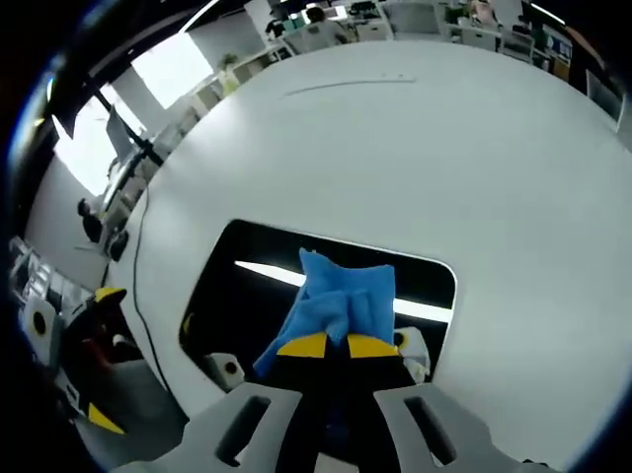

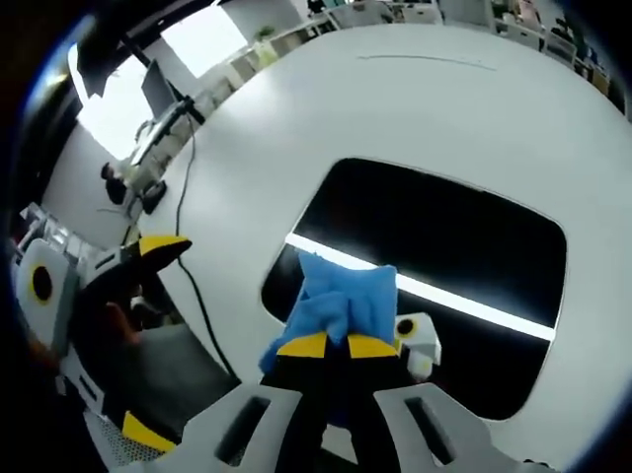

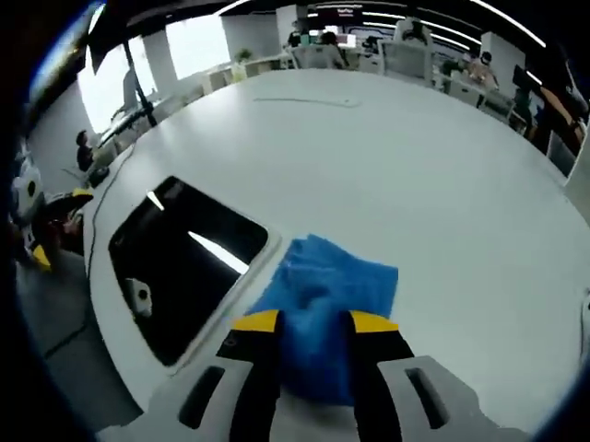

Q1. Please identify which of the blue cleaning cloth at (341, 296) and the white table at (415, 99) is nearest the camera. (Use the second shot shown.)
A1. the blue cleaning cloth

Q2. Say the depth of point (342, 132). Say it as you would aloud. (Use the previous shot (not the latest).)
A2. twenty-two centimetres

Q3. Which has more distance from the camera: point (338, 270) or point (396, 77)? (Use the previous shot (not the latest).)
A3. point (396, 77)

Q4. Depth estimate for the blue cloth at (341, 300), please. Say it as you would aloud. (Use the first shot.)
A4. eleven centimetres

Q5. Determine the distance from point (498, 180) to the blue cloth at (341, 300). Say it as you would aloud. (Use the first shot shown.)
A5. eighteen centimetres

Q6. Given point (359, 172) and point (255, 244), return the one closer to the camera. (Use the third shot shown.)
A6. point (255, 244)

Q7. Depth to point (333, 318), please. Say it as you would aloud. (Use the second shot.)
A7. ten centimetres

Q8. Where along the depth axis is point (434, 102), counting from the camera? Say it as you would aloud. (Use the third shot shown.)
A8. forty-four centimetres

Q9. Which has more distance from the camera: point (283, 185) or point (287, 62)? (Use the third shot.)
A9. point (287, 62)

